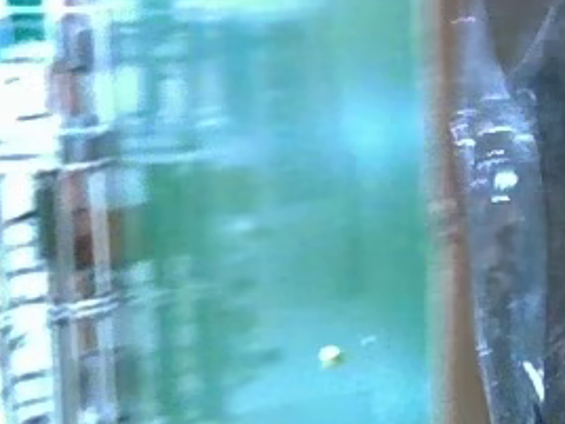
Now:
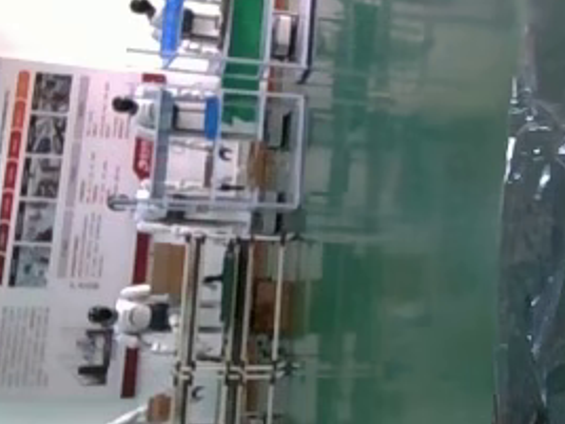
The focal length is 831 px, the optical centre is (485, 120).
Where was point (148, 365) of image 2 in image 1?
out of view
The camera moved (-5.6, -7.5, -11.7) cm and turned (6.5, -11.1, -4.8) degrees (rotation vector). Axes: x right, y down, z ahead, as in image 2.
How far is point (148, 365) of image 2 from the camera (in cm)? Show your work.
In image 1: out of view, so can't triangulate
Depth by eye ~ 612.9 cm
